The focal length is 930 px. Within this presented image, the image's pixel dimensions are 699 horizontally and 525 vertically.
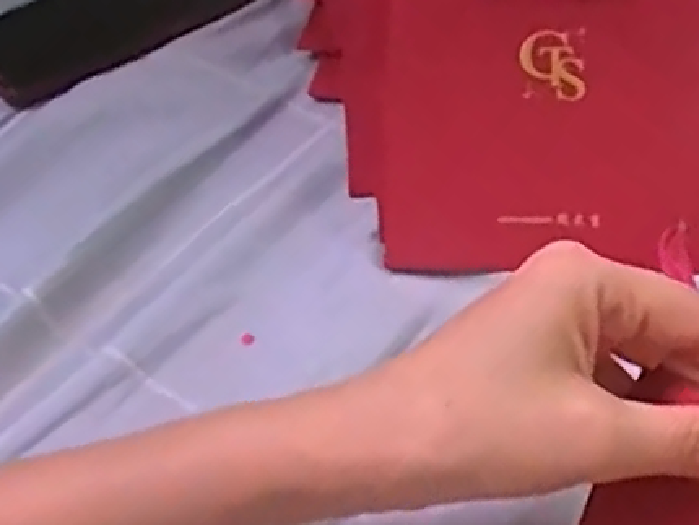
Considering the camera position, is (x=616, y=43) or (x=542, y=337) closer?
(x=542, y=337)

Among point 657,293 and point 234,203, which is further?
point 234,203

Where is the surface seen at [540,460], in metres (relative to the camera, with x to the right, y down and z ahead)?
(0.049, 0.050, 0.242)

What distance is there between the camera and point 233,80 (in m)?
0.485

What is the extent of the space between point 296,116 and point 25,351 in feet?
0.594

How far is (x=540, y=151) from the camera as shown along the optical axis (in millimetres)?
397

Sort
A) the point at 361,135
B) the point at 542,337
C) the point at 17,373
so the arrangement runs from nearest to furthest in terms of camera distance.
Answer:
the point at 542,337 → the point at 17,373 → the point at 361,135

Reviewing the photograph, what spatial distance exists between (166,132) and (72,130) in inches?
2.02

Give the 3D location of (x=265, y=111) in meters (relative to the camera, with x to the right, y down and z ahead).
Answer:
(-0.043, -0.077, 0.471)

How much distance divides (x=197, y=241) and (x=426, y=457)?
198mm

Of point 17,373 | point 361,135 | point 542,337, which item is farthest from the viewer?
point 361,135

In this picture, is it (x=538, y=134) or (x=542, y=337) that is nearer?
(x=542, y=337)

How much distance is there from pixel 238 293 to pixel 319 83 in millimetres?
134

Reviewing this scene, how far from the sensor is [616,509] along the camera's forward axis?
0.883ft

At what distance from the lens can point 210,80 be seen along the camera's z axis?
48.6cm

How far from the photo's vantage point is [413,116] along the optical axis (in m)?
0.402

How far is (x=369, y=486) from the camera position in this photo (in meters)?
0.249

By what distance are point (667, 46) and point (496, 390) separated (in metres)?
0.218

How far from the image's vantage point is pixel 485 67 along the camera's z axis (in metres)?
0.396

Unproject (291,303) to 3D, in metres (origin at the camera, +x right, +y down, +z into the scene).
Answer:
(-0.024, 0.017, 0.387)

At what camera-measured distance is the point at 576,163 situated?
1.295ft

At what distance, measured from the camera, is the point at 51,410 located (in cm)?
36.0

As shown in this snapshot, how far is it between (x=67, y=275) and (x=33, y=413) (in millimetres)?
64
